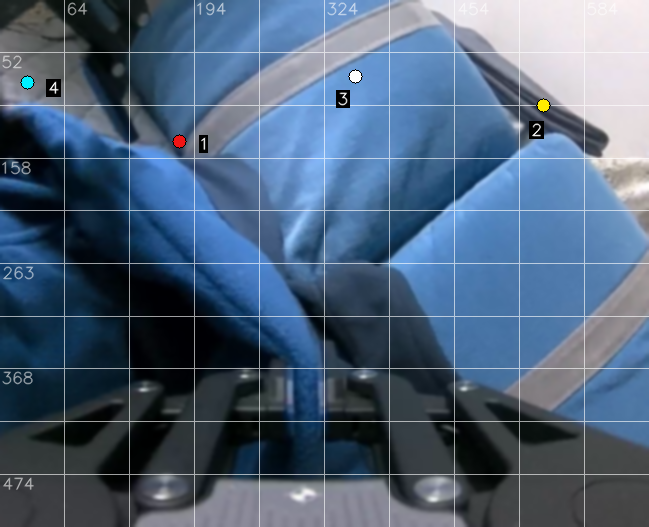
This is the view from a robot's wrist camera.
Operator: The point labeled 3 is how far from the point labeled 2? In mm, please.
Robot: 255
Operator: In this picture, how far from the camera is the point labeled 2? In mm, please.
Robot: 503
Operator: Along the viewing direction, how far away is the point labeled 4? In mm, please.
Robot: 336
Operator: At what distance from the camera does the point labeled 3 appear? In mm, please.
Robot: 422
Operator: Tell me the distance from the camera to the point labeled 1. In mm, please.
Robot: 460
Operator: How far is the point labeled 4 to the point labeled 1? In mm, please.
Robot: 175
